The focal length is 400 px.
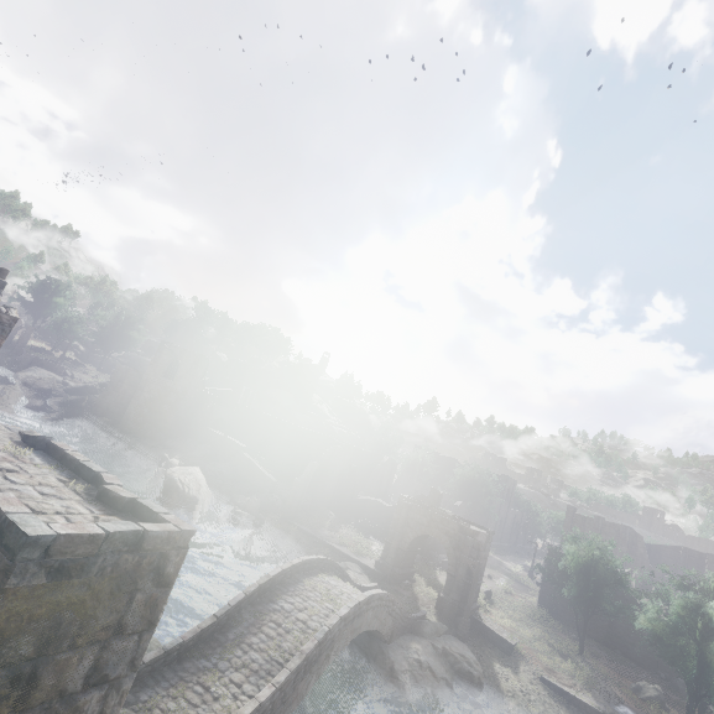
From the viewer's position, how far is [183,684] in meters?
13.9

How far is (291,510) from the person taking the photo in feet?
126

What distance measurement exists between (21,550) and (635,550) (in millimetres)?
81136

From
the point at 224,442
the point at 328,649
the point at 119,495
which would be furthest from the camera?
the point at 224,442

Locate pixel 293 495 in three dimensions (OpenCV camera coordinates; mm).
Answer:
(-5957, 13257, 38377)

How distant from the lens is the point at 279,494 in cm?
4260

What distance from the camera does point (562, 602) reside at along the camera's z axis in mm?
39754

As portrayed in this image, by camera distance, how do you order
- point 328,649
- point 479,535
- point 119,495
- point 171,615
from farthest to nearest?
point 479,535 > point 171,615 > point 328,649 > point 119,495

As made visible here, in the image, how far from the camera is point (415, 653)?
2218 cm

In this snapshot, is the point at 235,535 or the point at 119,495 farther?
the point at 235,535

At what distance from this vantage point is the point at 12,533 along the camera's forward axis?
4.83 meters

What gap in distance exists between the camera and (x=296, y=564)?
19869 mm

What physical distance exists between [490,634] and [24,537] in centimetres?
3154

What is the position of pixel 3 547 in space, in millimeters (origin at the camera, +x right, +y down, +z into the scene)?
(-4171, 2255, 4854)

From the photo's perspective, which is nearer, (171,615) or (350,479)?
(171,615)

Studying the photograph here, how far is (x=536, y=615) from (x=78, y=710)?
4059cm

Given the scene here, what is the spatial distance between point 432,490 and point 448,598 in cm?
1468

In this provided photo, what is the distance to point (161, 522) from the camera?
269 inches

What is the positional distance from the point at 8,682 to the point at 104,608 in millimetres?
1069

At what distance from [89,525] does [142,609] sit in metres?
1.77

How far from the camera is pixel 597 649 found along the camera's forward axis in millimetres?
34555

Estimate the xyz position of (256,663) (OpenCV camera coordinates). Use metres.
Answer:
(-3.65, 11.28, 15.04)

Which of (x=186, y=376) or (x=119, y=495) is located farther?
(x=186, y=376)
